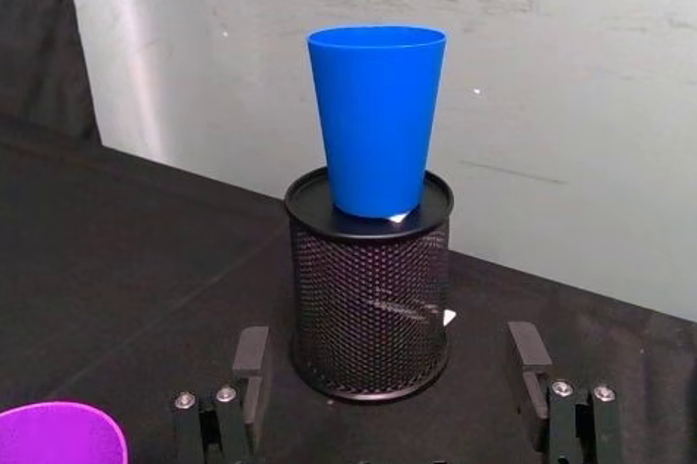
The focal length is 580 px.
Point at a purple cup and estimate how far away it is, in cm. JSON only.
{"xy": [40, 455], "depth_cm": 19.0}
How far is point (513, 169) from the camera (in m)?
0.67
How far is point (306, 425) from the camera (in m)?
0.28
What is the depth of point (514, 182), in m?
0.67
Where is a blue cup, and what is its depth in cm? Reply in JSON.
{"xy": [378, 75], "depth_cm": 23.7}
